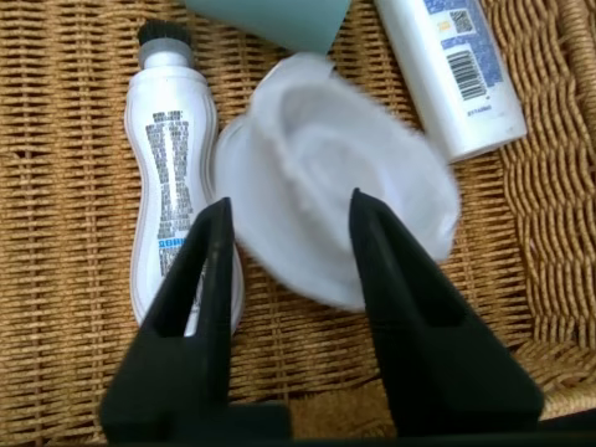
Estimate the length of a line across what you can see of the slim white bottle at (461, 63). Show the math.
Actual size ≈ 5.0 cm
Opposite edges: (408, 85), (497, 50)
Size in pixels = √((497 - 408)² + (85 - 50)²) = 96 px
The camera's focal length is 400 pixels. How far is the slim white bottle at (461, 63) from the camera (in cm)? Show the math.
Distance = focal length · actual size / size in pixels = 400 · 5.0 / 96 = 20.8 cm
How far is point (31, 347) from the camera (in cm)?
18.0
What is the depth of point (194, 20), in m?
0.218
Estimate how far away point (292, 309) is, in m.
0.205
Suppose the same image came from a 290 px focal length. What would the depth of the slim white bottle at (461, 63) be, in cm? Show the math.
Distance = focal length · actual size / size in pixels = 290 · 5.0 / 96 = 15.1 cm
